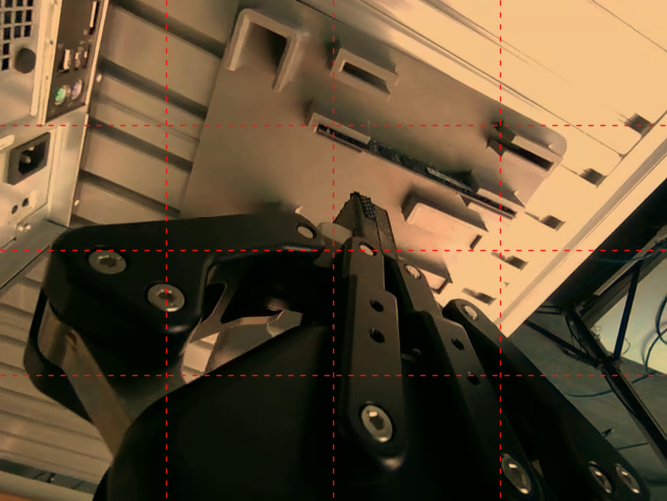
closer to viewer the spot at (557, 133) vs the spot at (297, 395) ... spot at (297, 395)
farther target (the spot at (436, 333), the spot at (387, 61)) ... spot at (387, 61)
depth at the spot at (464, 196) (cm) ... 26.2
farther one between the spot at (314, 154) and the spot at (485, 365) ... spot at (314, 154)
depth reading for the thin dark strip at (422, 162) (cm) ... 26.7
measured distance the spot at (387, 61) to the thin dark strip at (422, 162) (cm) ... 6.6
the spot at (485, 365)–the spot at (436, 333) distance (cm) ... 2.3
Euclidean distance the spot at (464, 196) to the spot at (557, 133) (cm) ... 7.0
